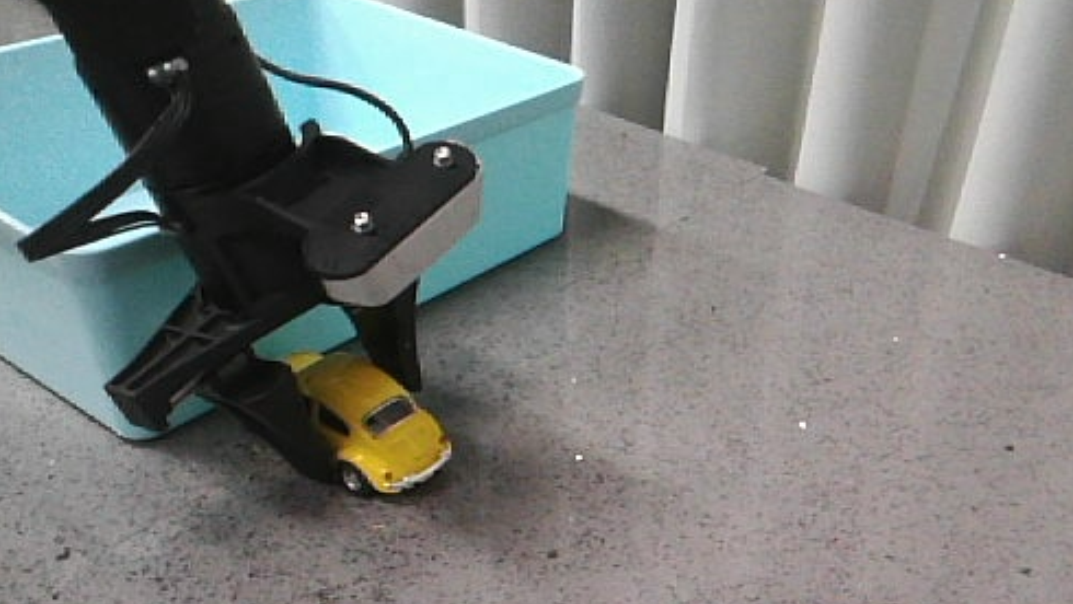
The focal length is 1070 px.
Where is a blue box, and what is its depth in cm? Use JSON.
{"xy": [73, 316], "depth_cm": 43.8}
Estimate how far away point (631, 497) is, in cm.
48.2
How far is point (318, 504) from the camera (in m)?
0.460
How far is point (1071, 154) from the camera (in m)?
0.676
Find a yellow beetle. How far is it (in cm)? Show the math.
Position in the image: (388, 443)
Edges: (324, 434), (409, 393)
Size in the image = √((409 − 324)² + (434 − 393)²) = 94 px
Physical size ≈ 3.9 cm
Distance = focal length × physical size / size in the image = 1070 × 3.9 / 94 = 44.4 cm
